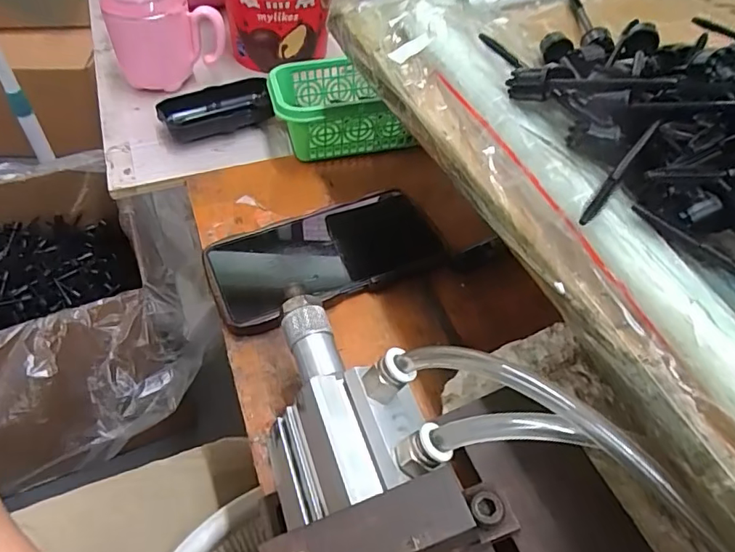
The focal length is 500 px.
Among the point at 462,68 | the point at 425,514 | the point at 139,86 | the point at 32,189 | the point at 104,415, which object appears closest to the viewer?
the point at 425,514

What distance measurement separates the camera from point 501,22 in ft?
1.047

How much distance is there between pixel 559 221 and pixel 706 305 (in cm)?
5.5

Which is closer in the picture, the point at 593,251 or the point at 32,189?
the point at 593,251

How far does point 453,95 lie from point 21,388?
1.969 ft

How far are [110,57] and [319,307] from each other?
46.1 cm

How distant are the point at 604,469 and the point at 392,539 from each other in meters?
0.126

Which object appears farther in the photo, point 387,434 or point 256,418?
point 256,418

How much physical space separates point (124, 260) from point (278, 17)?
0.561m

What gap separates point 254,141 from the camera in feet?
1.515

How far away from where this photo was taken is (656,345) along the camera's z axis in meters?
0.176

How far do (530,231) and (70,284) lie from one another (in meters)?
0.780

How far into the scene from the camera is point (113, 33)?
1.433ft

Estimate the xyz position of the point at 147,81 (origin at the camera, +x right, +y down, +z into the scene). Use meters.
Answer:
(-0.225, -0.198, 0.482)

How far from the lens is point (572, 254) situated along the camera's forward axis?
0.656 feet

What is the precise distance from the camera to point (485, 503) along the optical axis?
0.689ft

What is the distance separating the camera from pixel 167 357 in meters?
0.664

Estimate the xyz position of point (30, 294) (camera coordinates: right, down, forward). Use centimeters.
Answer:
(-52.4, 2.9, 72.8)

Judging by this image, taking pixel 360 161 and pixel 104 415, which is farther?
pixel 104 415

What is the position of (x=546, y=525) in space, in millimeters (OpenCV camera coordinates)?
(73, 103, 226)

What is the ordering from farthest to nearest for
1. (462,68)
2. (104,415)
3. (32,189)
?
(32,189)
(104,415)
(462,68)

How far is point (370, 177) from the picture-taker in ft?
1.395

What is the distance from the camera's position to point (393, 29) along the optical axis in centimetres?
30.9
